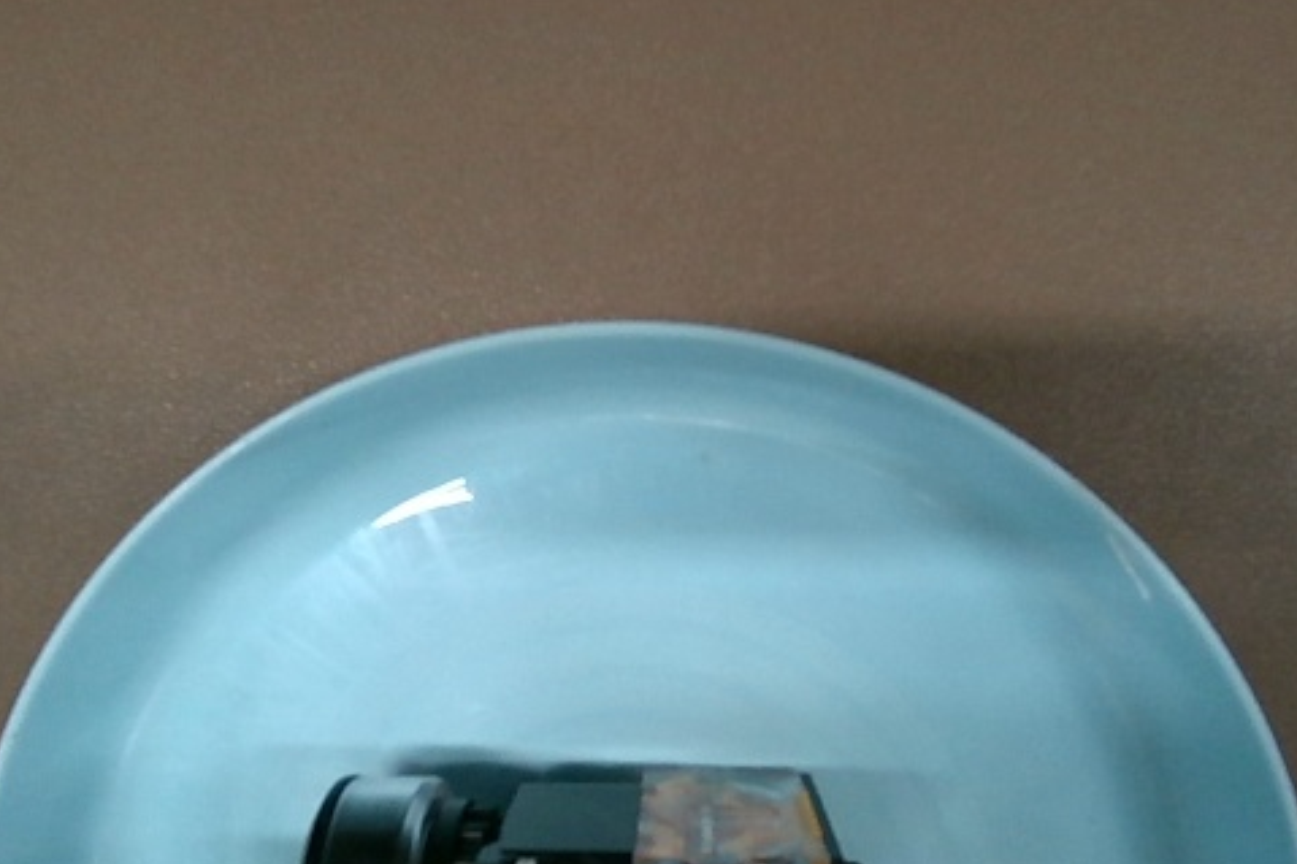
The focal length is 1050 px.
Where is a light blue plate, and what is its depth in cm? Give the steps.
Location: (567, 540)
Endpoints: (35, 668), (1271, 742)
Span in the image = √((1271 − 35)² + (742 − 668)²) = 1238 px
Real span ≈ 16.5 cm
Depth = focal length × real span ÷ span in the image = 1050 × 16.5 ÷ 1238 = 14.0 cm
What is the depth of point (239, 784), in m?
0.153
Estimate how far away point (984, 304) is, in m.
0.149
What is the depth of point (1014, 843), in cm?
14.8
